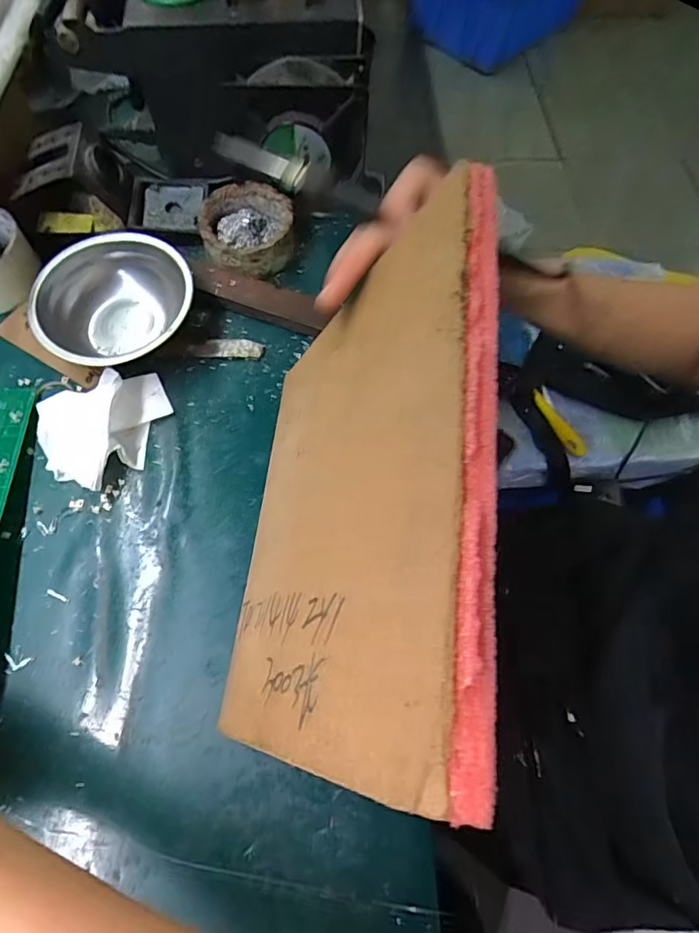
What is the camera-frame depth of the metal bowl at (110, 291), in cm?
41.6
